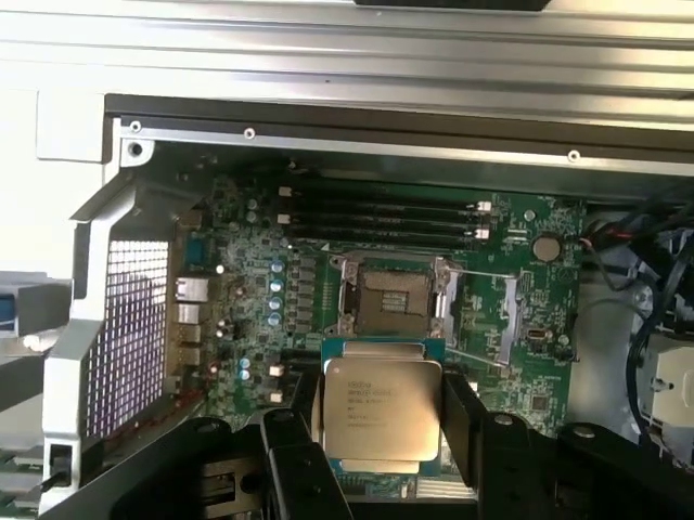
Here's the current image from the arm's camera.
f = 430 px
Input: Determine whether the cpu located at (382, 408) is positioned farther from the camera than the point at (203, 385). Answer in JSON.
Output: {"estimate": false}
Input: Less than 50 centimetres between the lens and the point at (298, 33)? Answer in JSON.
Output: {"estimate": true}
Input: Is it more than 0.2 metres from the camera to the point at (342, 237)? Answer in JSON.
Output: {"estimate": true}
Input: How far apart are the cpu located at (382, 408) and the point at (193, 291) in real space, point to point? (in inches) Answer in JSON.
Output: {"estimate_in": 8.4}
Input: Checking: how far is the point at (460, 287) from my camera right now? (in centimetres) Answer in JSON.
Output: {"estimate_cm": 32.8}
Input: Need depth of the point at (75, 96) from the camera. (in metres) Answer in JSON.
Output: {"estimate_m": 0.186}
